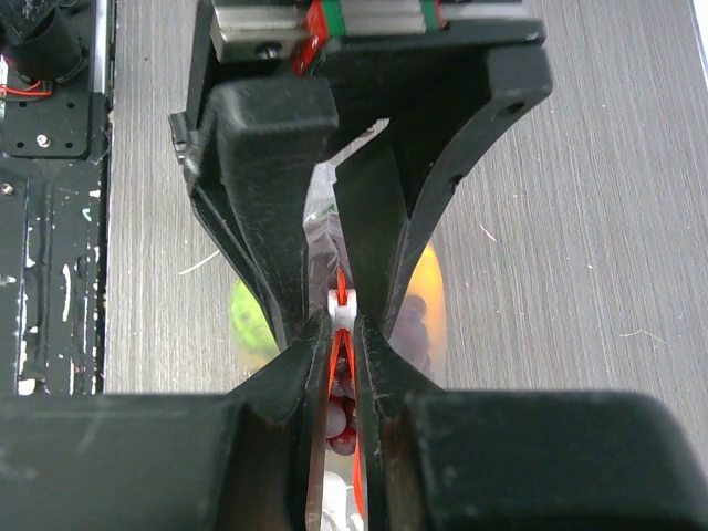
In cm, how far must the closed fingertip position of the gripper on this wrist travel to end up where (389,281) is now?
2.5

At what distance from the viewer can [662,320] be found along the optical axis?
1.557 ft

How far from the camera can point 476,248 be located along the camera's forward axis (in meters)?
0.454

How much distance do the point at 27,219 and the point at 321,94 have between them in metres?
0.414

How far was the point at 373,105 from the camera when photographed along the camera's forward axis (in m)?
0.121

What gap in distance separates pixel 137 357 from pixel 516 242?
1.277 ft

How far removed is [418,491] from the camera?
37 mm

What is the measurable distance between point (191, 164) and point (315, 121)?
0.226 feet

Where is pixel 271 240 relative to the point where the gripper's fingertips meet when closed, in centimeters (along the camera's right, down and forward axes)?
(-1.9, -2.6, -2.8)

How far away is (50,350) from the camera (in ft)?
1.220

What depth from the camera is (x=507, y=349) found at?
439 mm

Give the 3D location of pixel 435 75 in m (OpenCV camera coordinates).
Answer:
(0.022, -0.050, 0.110)

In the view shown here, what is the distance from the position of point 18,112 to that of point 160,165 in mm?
134

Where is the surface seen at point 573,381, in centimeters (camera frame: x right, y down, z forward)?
(23.3, 11.4, 44.5)

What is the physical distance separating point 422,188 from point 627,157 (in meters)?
0.495

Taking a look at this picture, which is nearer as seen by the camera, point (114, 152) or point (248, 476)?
point (248, 476)

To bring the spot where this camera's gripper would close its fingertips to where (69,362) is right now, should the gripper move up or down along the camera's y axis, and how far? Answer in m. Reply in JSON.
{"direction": "down", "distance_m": 0.062}

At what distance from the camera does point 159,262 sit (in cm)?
40.1

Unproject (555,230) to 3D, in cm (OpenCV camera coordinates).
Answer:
(22.7, -4.4, 47.3)

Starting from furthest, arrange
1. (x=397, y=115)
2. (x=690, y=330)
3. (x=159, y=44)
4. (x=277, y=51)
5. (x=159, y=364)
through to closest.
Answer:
(x=690, y=330)
(x=159, y=44)
(x=159, y=364)
(x=397, y=115)
(x=277, y=51)

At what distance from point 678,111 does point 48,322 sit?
0.729m

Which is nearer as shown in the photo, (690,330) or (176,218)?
(176,218)

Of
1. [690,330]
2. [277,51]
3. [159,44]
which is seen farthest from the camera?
[690,330]

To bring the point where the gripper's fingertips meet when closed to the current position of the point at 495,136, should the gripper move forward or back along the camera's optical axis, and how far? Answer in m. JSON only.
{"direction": "back", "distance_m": 0.028}

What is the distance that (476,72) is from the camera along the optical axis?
0.340 feet

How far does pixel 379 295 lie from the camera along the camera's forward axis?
0.553ft

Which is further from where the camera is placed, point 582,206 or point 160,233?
point 582,206
